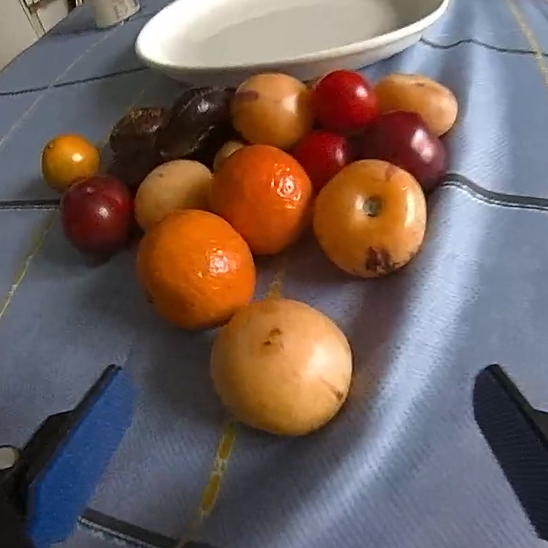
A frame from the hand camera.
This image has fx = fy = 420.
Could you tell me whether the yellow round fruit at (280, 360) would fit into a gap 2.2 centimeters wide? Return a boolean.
False

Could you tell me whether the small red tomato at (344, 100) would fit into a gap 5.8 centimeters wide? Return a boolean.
True

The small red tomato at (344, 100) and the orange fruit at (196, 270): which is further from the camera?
The small red tomato.

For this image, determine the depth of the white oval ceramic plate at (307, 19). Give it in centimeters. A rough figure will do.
33 centimeters.

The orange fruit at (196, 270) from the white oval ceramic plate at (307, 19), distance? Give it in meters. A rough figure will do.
0.29 meters.

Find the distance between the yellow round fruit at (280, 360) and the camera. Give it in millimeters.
122 millimeters.

